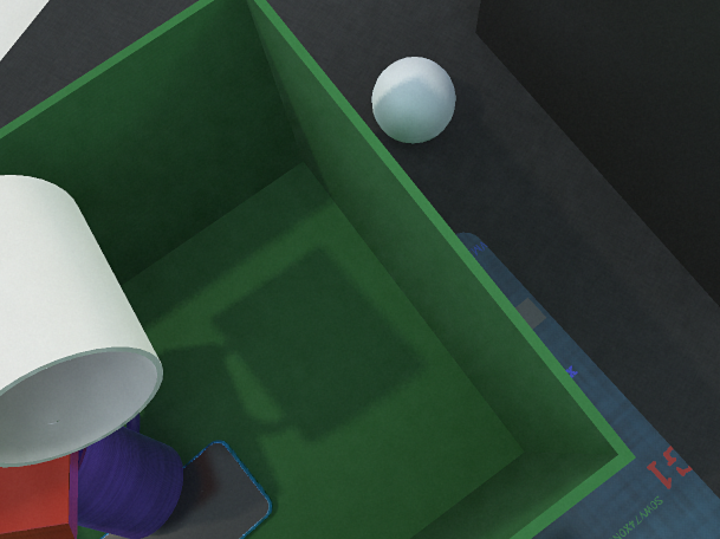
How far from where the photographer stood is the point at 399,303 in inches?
20.11

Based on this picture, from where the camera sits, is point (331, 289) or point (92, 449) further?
point (331, 289)

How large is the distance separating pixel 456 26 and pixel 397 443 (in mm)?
361

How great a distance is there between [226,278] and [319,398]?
124 millimetres

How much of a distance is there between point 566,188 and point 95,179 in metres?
0.356

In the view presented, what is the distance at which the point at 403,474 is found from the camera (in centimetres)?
47.6

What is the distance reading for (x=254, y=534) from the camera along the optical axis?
1.549 ft

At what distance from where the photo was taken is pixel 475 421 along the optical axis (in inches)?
19.02

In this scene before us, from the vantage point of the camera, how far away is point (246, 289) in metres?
0.522

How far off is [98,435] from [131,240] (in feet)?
0.628

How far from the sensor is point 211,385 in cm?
50.3

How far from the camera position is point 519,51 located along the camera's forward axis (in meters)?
0.528

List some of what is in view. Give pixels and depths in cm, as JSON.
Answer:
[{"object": "ball", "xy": [413, 99], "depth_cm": 49.1}, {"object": "mug", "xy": [21, 317], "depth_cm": 26.9}]

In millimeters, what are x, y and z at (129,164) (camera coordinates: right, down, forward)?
(-144, -65, 407)

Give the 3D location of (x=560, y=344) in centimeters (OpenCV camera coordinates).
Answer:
(15.3, 5.7, 49.7)

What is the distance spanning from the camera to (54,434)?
323 millimetres
